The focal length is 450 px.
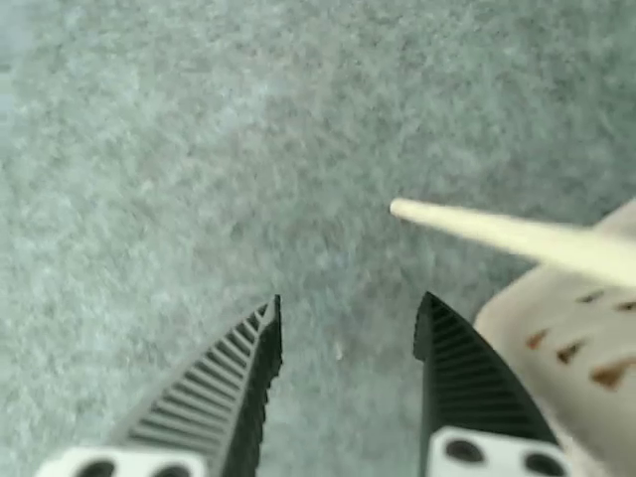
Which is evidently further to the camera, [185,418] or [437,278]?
[437,278]

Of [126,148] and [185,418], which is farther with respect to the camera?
[126,148]

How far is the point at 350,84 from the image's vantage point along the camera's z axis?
0.147m

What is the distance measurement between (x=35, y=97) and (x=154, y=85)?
0.139 ft

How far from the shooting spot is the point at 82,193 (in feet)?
0.497

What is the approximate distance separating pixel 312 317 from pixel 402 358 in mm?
31

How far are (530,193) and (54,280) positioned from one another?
0.158m

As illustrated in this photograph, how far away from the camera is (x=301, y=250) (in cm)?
14.6

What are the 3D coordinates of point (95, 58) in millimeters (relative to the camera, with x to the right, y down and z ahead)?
(-75, -62, 153)

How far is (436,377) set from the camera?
95mm

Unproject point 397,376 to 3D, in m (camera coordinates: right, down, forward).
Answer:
(0.026, 0.043, 0.142)

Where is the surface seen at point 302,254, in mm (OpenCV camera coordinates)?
(-4, 5, 145)

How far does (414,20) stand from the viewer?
0.146 meters

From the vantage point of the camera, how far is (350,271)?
0.144m

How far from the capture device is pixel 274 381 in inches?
5.68

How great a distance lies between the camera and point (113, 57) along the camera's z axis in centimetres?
15.3

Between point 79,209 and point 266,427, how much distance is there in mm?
95

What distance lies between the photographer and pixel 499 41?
144 mm

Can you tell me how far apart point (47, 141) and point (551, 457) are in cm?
16.7

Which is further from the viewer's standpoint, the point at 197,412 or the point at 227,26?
the point at 227,26
